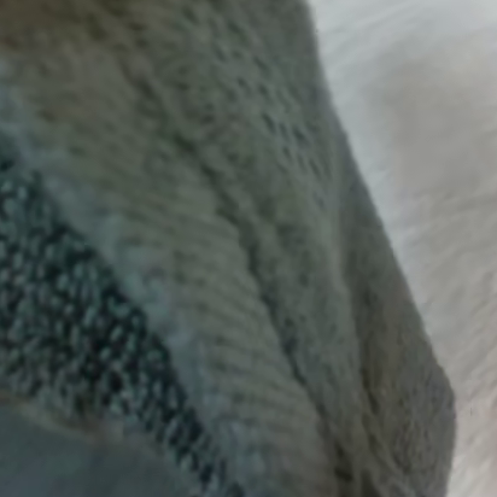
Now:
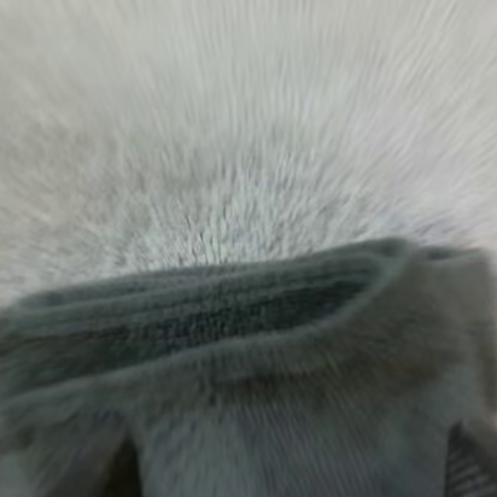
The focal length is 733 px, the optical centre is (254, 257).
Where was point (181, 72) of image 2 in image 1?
out of view
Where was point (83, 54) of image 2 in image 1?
out of view
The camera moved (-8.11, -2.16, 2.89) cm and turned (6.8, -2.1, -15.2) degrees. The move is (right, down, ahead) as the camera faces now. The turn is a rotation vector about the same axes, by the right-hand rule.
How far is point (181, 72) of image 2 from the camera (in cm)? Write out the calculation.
In image 1: out of view, so can't triangulate
Estimated depth ≈ 14.6 cm
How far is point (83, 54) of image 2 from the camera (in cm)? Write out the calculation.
In image 1: out of view, so can't triangulate
Estimated depth ≈ 14.3 cm
